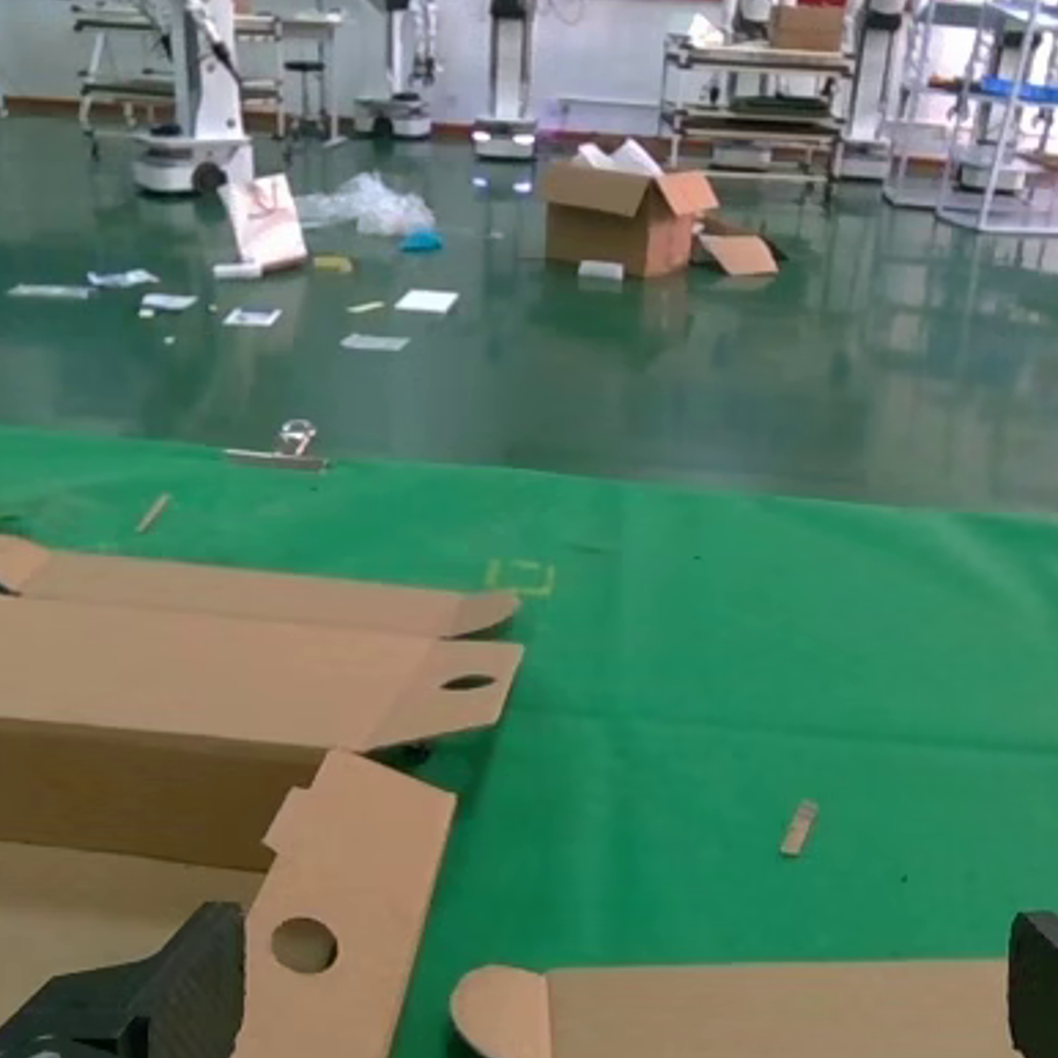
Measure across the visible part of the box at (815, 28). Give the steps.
Physical size: about 35.6 cm
Opposite edges: (771, 28), (842, 28)
Size in the image = 842 - 771 = 71 px
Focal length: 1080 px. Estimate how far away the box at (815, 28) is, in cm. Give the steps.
Distance from the camera = focal length * physical size / size in the image = 1080 * 35.6 / 71 = 541.5 cm
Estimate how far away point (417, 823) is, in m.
0.362
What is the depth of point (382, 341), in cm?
318.7
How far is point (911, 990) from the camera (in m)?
0.375
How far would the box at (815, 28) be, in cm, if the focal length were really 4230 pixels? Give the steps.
Distance from the camera = focal length * physical size / size in the image = 4230 * 35.6 / 71 = 2121.0 cm
